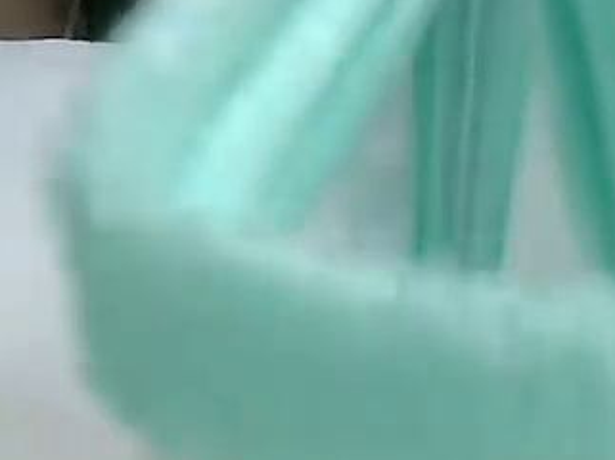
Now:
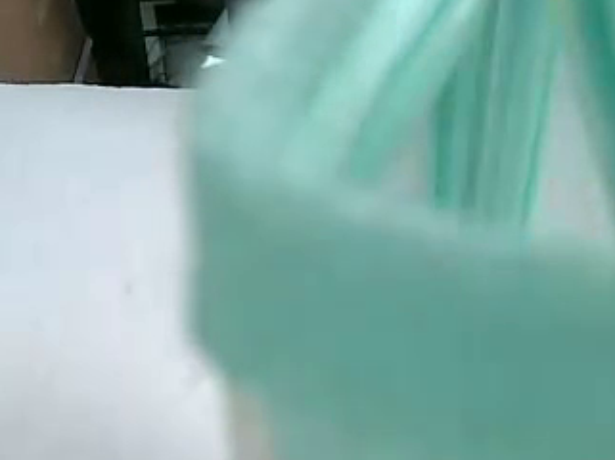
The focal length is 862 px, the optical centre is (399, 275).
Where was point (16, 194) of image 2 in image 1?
[3, 155]
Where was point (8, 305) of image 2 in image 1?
out of view
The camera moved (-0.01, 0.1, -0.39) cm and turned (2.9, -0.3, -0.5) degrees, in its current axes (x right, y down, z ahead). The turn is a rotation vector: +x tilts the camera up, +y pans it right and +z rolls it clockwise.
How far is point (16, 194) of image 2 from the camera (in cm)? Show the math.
In image 1: (3, 155)
Lens distortion: small
Corrected for the turn = (3, 155) rotated by (-2.9, 0.3, 0.5) degrees = (12, 196)
Shift in x = 12 - 16 = -4 px, too small to triangulate
Estimated depth: about 39.6 cm
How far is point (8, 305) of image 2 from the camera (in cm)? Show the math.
In image 1: out of view, so can't triangulate
Estimated depth: about 34.0 cm
